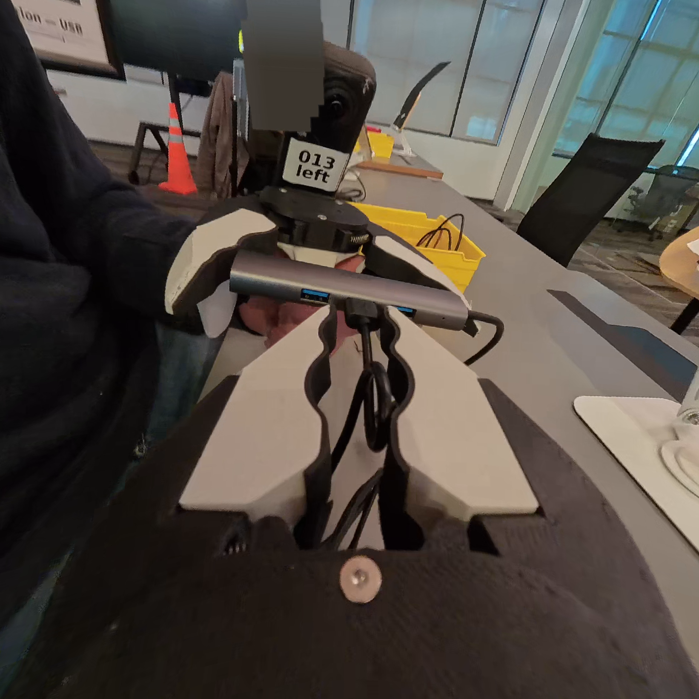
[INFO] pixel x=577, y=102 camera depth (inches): 177.4
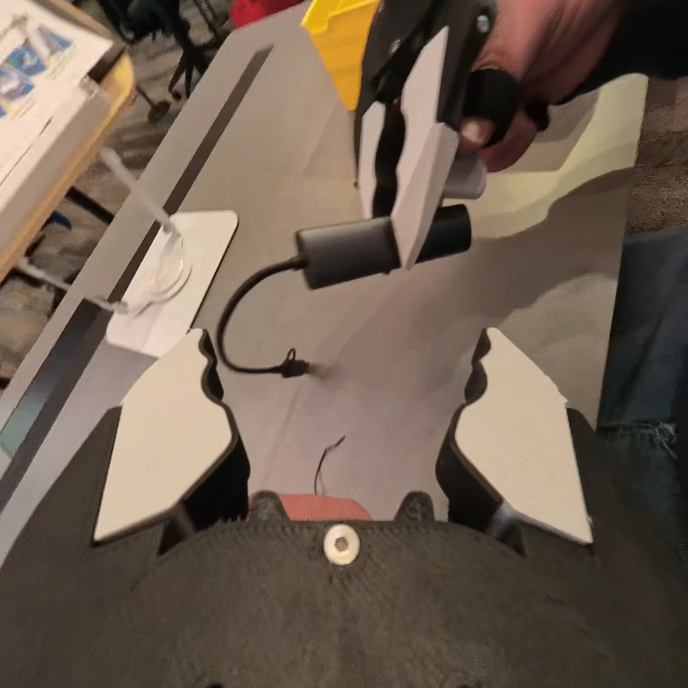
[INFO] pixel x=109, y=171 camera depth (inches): 98.3
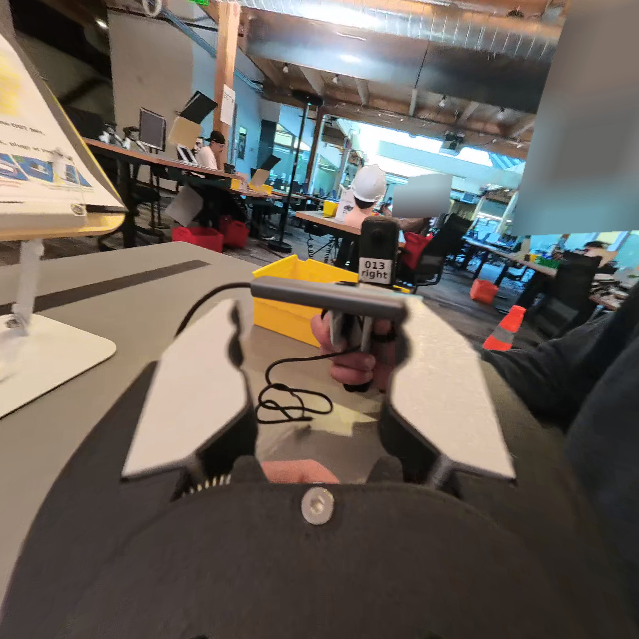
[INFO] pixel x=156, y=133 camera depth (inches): 111.0
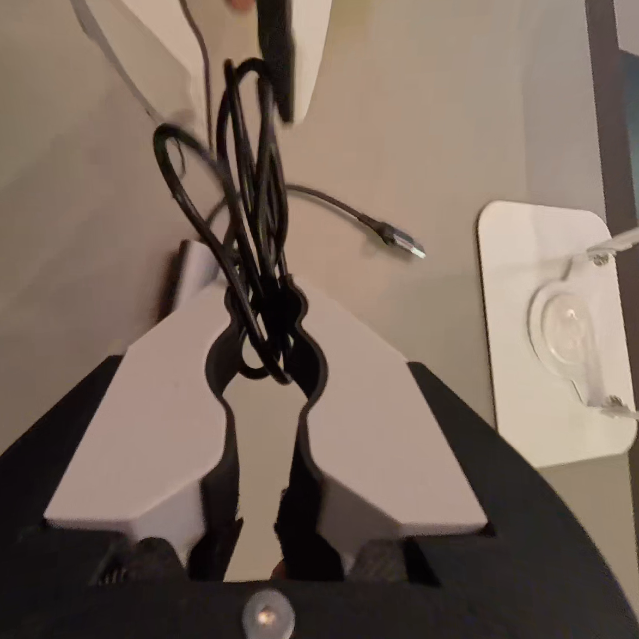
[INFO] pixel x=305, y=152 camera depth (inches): 12.9
